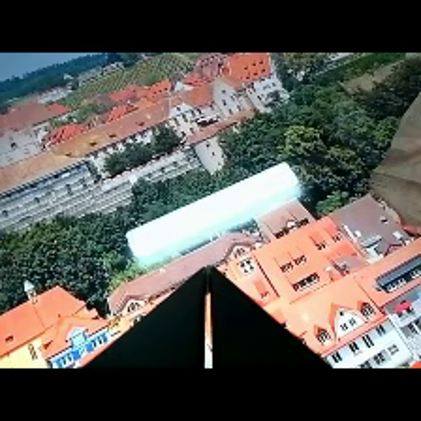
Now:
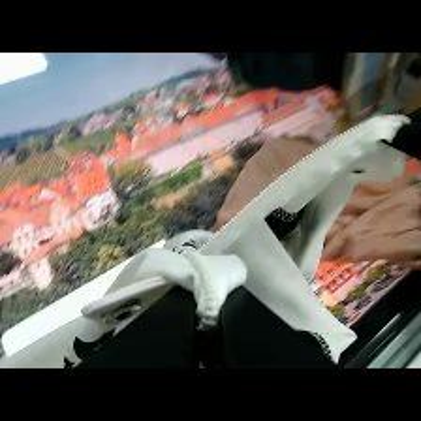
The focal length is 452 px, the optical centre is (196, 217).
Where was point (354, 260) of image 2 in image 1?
out of view
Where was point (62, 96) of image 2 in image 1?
out of view
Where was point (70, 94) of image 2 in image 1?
out of view
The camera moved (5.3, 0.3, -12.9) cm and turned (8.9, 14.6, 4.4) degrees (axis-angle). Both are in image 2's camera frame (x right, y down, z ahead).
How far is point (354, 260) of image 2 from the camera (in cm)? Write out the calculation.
Same point in image 1: out of view, so can't triangulate
Estimated depth: about 67.8 cm
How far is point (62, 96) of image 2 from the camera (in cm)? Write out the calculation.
Same point in image 1: out of view, so can't triangulate
Estimated depth: about 77.5 cm
